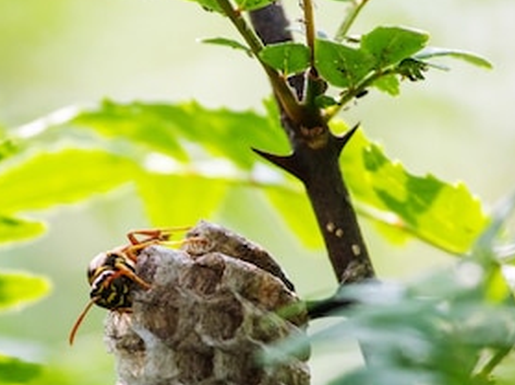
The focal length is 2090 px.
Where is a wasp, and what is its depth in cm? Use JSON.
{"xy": [119, 273], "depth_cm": 28.9}
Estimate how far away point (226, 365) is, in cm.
27.9
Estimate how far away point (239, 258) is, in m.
0.285
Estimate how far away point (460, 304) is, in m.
0.213
